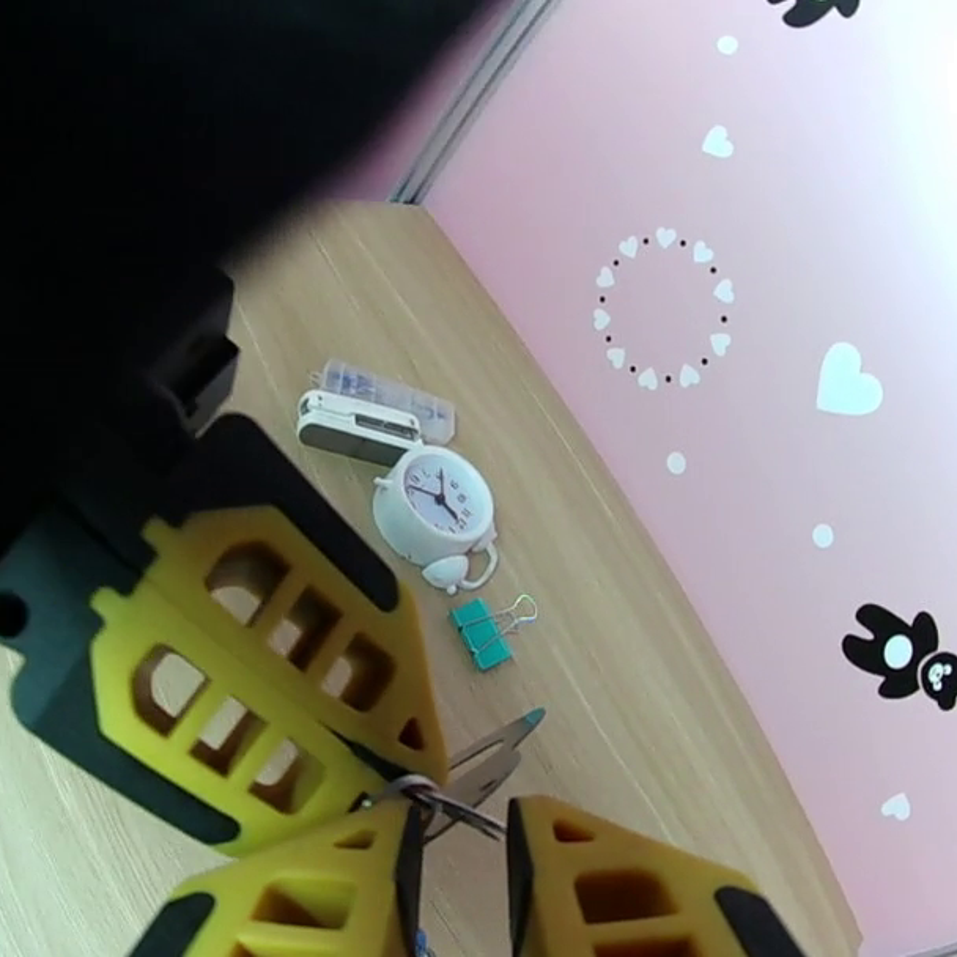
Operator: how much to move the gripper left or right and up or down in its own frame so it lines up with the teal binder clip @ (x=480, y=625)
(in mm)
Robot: right 15 millimetres; down 225 millimetres
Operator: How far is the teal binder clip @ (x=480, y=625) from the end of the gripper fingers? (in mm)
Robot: about 402 millimetres
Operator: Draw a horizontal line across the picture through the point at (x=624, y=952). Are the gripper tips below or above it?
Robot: above
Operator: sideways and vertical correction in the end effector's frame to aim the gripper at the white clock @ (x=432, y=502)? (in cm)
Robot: left 2.2 centimetres; down 15.3 centimetres
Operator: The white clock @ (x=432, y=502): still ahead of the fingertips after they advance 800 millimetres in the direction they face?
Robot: no
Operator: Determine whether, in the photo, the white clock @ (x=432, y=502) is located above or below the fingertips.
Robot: above
